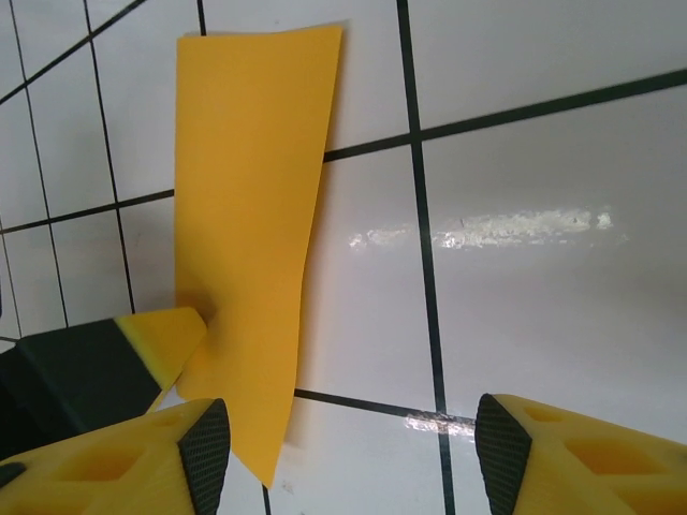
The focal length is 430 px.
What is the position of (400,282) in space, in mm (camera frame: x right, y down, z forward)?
(21, 8, 155)

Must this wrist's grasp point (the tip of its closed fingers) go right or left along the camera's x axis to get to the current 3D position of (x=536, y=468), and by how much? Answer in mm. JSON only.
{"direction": "right", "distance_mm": 28}

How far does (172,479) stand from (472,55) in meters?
0.134

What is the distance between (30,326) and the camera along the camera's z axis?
0.366 metres

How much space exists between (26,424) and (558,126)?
0.701 ft

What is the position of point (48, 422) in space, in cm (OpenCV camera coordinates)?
(-11.3, 6.1, 16.1)

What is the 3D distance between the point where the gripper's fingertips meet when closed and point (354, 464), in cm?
10.0

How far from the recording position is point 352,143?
0.519ft

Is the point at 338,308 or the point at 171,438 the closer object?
the point at 171,438

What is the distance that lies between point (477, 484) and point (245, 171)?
6.15 inches

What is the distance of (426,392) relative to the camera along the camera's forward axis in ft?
0.508

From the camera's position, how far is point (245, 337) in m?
0.207

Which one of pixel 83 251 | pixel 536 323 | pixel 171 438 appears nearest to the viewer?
pixel 171 438

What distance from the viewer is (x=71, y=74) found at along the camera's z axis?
0.268m

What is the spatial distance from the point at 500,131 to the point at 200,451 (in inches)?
4.60

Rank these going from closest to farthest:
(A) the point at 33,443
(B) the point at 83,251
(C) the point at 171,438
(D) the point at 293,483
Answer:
1. (C) the point at 171,438
2. (A) the point at 33,443
3. (D) the point at 293,483
4. (B) the point at 83,251

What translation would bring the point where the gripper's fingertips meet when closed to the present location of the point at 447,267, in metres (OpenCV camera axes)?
(0.033, -0.032, 0.051)

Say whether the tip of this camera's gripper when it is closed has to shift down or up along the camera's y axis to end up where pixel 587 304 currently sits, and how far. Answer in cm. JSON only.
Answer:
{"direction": "up", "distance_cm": 2.2}

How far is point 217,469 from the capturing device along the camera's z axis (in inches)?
3.38

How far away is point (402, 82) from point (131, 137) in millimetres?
170

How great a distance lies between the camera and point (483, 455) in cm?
8.9

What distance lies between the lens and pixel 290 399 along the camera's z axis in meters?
0.195

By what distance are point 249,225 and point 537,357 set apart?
130 millimetres

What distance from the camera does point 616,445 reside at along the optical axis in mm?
68

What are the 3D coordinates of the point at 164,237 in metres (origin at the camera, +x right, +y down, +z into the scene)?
(-0.099, -0.014, 0.234)

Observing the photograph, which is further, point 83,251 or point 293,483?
point 83,251
